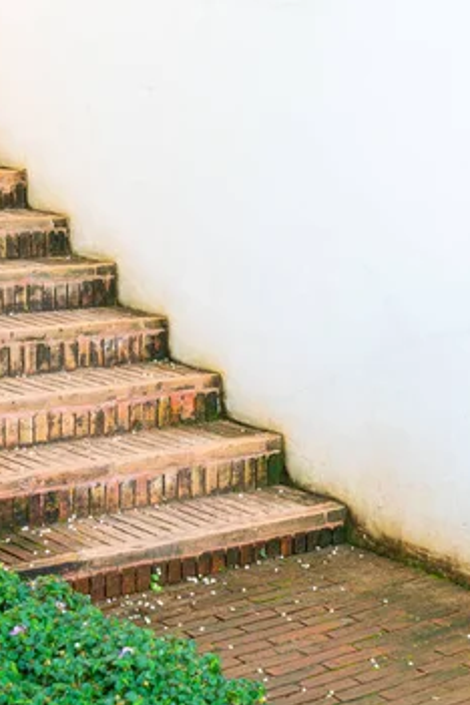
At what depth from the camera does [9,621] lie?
3.80 metres

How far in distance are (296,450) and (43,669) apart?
2.73 m

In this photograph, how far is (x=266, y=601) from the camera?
522 cm

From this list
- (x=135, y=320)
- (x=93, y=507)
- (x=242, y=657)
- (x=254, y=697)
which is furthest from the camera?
(x=135, y=320)

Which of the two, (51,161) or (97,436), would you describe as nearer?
(97,436)

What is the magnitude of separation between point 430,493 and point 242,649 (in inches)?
47.1

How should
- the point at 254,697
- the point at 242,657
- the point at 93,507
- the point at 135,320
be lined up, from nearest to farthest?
the point at 254,697 → the point at 242,657 → the point at 93,507 → the point at 135,320

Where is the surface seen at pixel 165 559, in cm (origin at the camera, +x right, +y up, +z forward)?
(-25, -75, 531)

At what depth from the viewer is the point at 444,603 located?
5308mm

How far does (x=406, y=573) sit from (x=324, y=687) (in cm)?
122

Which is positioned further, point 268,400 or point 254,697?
point 268,400

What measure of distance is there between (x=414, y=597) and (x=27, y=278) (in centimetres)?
246

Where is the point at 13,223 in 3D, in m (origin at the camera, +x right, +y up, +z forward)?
(-1.10, 0.64, 7.13)

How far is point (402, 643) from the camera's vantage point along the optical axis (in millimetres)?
4897

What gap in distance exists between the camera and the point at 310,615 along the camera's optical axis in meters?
5.10

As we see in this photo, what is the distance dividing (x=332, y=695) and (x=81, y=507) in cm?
145

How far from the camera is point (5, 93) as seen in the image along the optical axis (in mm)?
7688

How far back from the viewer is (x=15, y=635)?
373cm

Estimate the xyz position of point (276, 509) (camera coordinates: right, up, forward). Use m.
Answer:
(0.16, -0.62, 5.84)

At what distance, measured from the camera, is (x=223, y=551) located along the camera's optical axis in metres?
5.49

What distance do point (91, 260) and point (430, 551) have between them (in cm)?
248

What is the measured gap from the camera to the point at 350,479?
595 centimetres

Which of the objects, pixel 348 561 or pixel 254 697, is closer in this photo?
pixel 254 697
